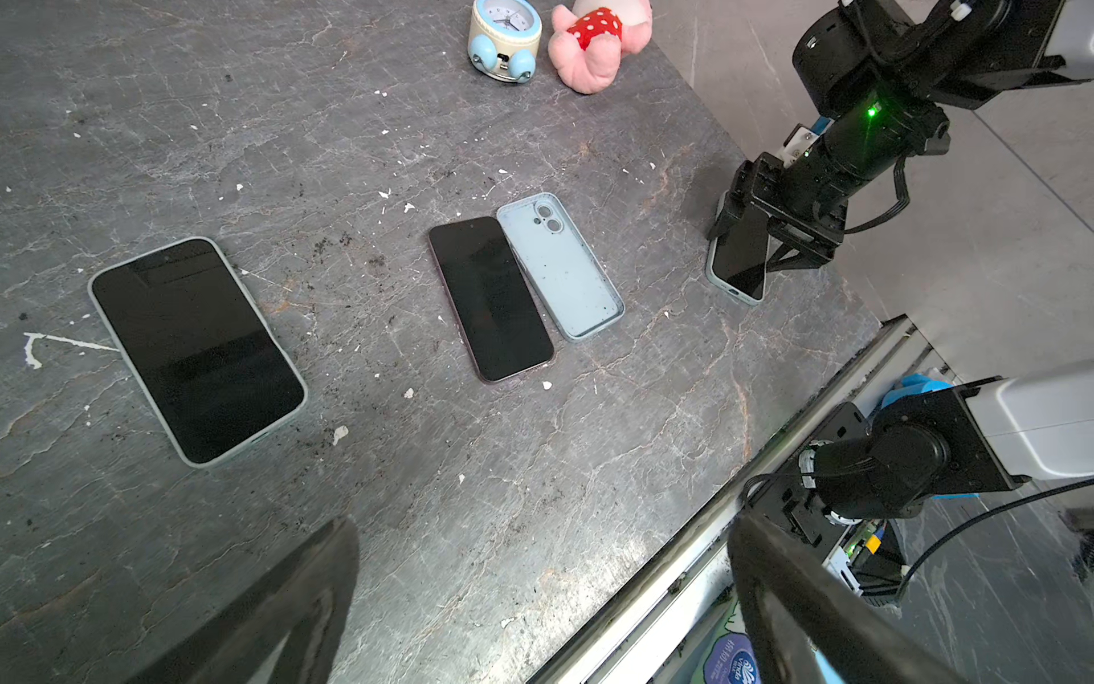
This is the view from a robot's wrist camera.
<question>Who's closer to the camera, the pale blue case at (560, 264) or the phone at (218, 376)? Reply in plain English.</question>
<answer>In the depth comparison of the pale blue case at (560, 264) and the phone at (218, 376), the closer one is the phone.</answer>
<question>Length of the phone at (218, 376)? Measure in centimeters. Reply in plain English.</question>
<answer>Physically, the phone at (218, 376) is about 15.0 cm in length.</answer>
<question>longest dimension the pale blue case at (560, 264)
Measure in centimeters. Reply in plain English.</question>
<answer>In the real world, the longest dimension of the pale blue case at (560, 264) is about 15.2 cm.</answer>
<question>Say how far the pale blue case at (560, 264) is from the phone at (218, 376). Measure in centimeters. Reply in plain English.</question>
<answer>distance from the pale blue case at (560, 264) to the phone at (218, 376) is roughly 28.1 cm</answer>
